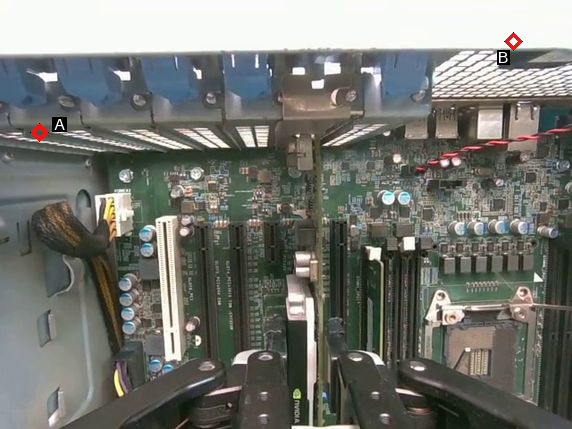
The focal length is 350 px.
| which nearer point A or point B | point B |
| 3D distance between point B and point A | 0.130m |
